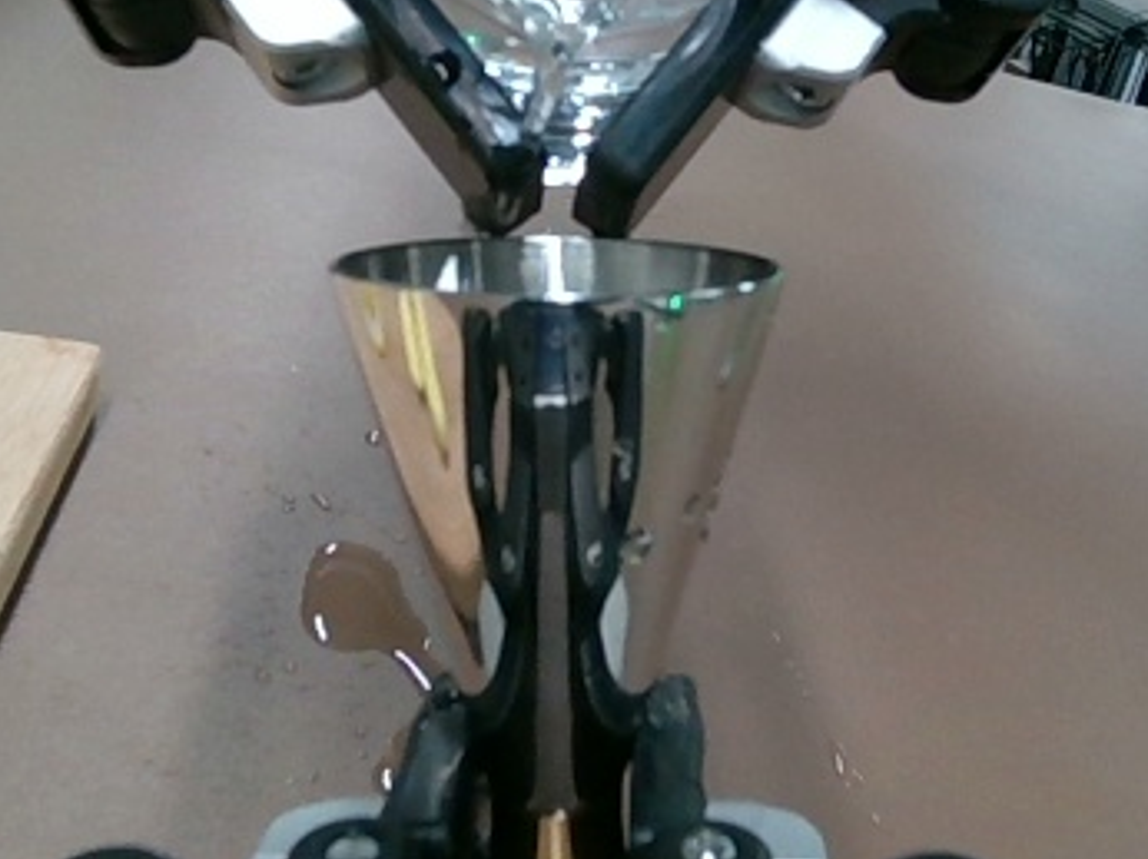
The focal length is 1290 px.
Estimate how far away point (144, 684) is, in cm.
26.0
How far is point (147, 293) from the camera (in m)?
0.420
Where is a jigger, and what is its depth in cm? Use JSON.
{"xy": [555, 402], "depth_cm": 11.9}
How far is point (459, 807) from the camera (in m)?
0.136
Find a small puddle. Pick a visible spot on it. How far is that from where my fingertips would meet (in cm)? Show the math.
Where the fingertips would meet: at (560, 752), depth: about 16.4 cm
Small puddle: at (350, 601), depth: about 30.0 cm
Forward = object depth - fingertip depth = 30.0 - 16.4 = 13.6 cm
Right of the fingertips: about -5.8 cm
Down from the fingertips: about 1.6 cm
Total distance = sqrt(forward^2 + right^2 + down^2) = sqrt(13.6^2 + (-5.8)^2 + 1.6^2) = 14.9 cm
